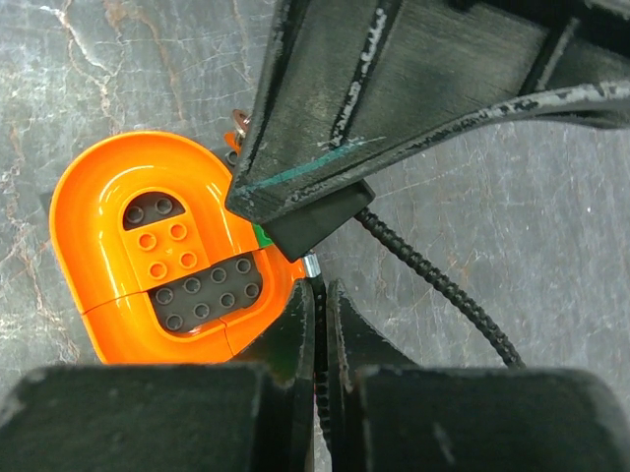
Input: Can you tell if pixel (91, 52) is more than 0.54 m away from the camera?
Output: No.
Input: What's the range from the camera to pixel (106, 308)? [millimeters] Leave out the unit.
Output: 215
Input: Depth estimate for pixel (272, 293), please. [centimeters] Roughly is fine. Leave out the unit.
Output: 25
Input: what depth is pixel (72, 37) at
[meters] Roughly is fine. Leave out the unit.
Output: 0.23
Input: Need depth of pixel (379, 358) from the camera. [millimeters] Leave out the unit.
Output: 79
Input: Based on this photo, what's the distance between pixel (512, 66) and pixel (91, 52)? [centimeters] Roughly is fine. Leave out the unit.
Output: 23
